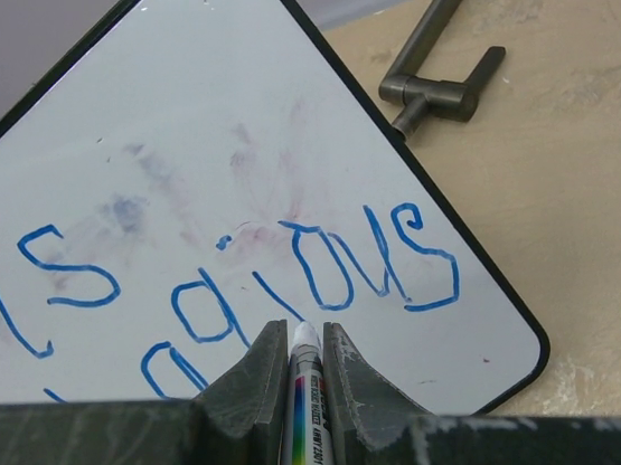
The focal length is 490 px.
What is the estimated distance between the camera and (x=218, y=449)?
43mm

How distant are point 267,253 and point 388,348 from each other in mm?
91

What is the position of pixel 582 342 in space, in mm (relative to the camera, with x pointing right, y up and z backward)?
(169, -69, -297)

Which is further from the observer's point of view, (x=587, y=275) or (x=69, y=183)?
(x=587, y=275)

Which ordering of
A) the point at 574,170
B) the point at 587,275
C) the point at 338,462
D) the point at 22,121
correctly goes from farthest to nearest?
1. the point at 574,170
2. the point at 587,275
3. the point at 22,121
4. the point at 338,462

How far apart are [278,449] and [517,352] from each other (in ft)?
0.786

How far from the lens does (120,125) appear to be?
0.246 m

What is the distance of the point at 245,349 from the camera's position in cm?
27.8

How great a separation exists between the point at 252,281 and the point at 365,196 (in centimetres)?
7.7

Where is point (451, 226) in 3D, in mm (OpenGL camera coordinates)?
(78, 3, -268)

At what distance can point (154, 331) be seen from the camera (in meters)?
0.272

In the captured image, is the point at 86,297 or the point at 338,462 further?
the point at 86,297

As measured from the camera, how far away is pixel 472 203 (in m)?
0.375

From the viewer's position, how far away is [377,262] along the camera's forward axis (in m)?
0.269

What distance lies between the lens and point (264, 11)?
0.238 meters

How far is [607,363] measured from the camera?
0.936 ft

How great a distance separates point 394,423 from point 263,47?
0.687 ft

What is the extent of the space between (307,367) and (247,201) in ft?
0.505

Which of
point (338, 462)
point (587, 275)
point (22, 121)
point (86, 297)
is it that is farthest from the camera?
point (587, 275)

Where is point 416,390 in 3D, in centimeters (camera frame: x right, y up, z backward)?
(6.4, -9.6, -29.0)

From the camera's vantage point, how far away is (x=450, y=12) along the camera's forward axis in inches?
18.39

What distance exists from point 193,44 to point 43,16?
0.517 metres
